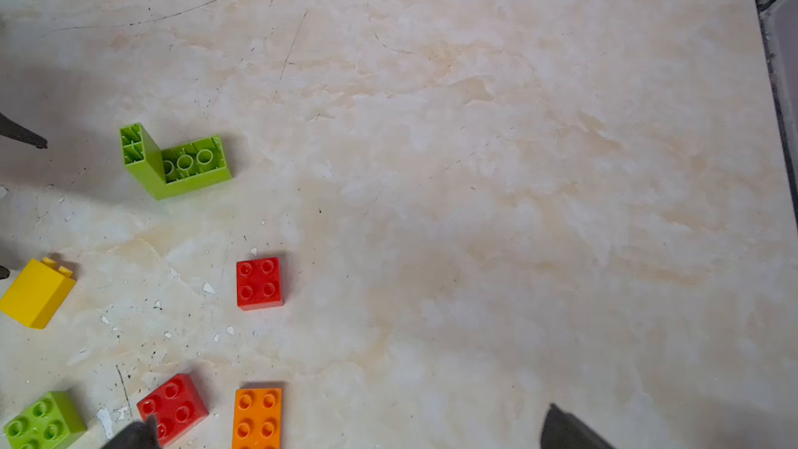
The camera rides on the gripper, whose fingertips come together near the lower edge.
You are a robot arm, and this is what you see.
Q: to point at the long orange brick near (256, 443) how must the gripper move in left right and up down
Answer in metres. Answer in JSON. Count right and up as positive.
A: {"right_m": -0.063, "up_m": -0.160}
Q: What is the forward (approach-axis) distance from the jaw tips to the long orange brick near (256, 443) in metres? Answer in JSON.
A: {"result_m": 0.111}
